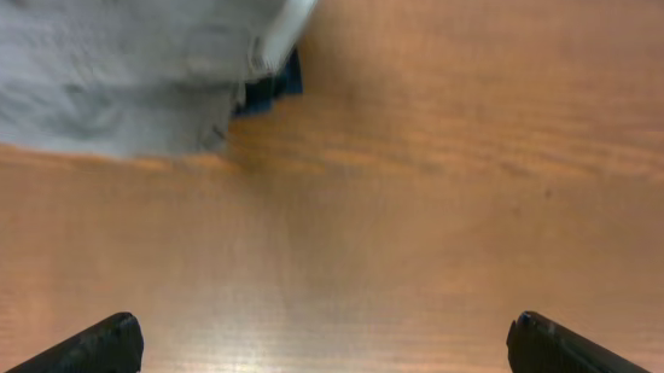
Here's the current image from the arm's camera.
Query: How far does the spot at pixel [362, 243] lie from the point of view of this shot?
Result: Maybe 34.2 centimetres.
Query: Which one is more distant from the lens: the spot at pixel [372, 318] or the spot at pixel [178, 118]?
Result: the spot at pixel [372, 318]
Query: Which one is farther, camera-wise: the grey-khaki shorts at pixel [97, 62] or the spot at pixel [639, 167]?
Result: The spot at pixel [639, 167] sits farther back.
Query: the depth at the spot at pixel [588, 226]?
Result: It's about 37.6 centimetres away.
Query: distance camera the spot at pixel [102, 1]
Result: Close to 22.8 centimetres.
